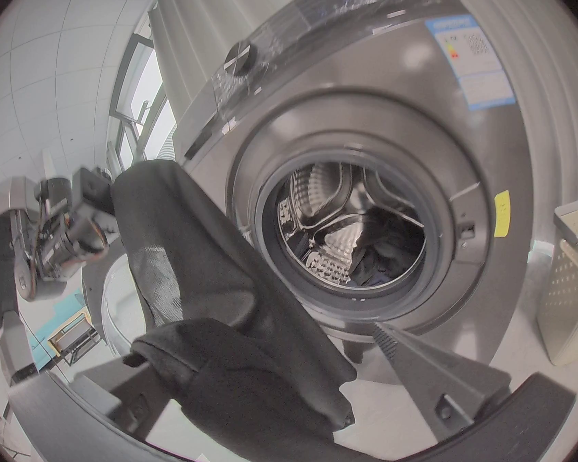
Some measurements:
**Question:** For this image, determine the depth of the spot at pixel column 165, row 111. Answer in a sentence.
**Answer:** The distance between the lens and the spot at pixel column 165, row 111 is 1398 millimetres.

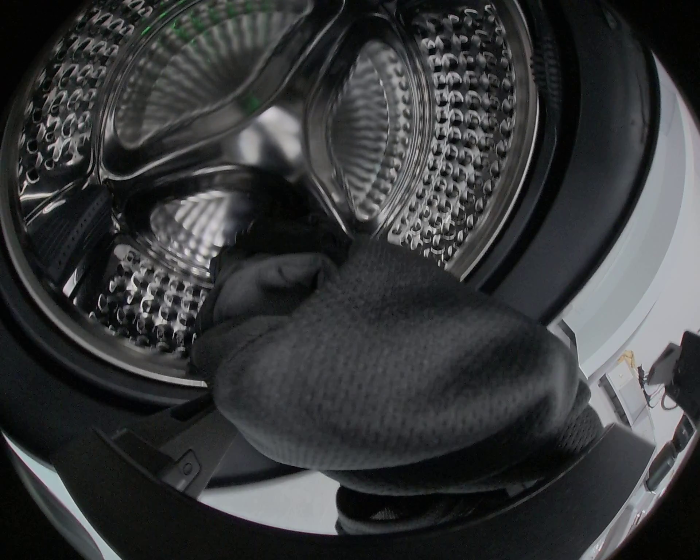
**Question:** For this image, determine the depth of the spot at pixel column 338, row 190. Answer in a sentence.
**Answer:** The distance between the lens and the spot at pixel column 338, row 190 is 275 millimetres.

